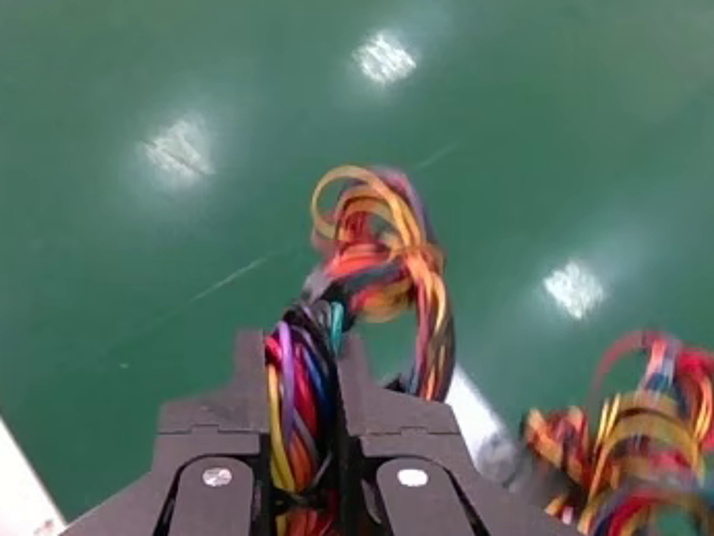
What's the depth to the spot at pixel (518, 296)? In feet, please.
5.6
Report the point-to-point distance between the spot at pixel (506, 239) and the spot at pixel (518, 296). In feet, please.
0.4
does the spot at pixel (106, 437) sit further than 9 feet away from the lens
nope
